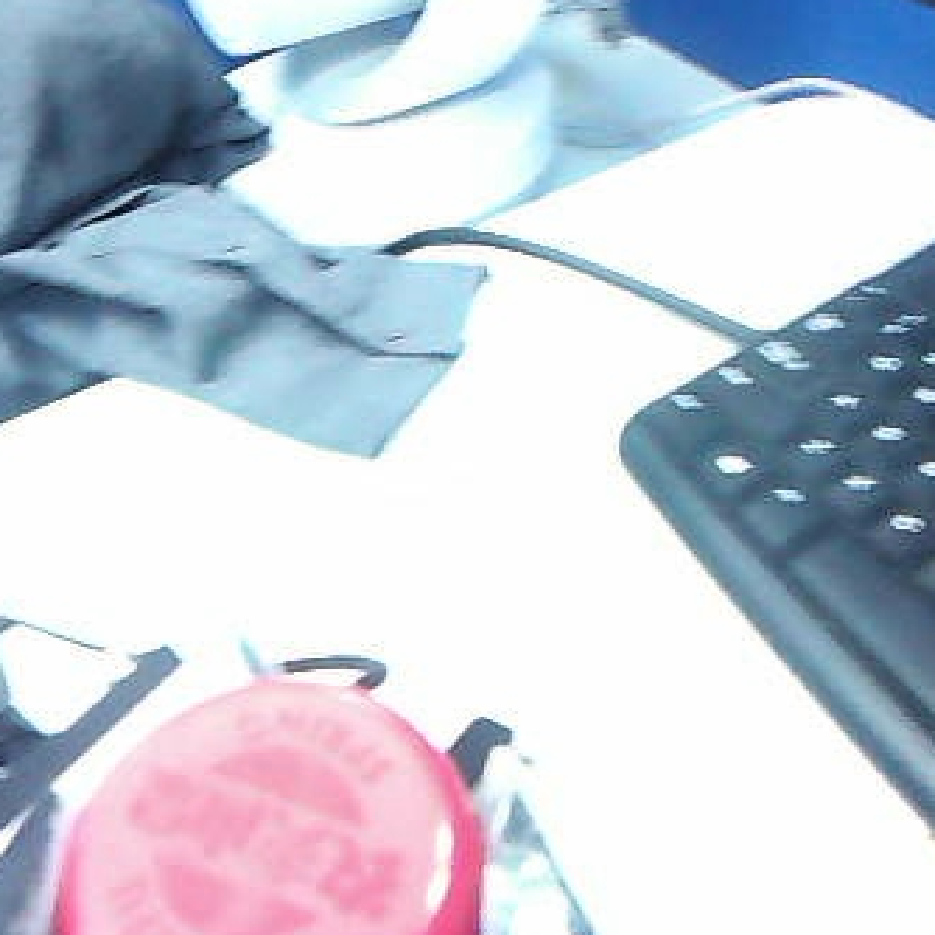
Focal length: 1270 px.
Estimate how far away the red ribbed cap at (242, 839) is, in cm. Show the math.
Physical size ~ 2.7 cm
Edge pixels: (71, 839), (482, 839)
Apparent size = 482 - 71 = 411 px
Depth = focal length * physical size / apparent size = 1270 * 2.7 / 411 = 8.3 cm
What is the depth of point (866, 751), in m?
0.33
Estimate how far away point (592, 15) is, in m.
0.75
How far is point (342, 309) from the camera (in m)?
0.49
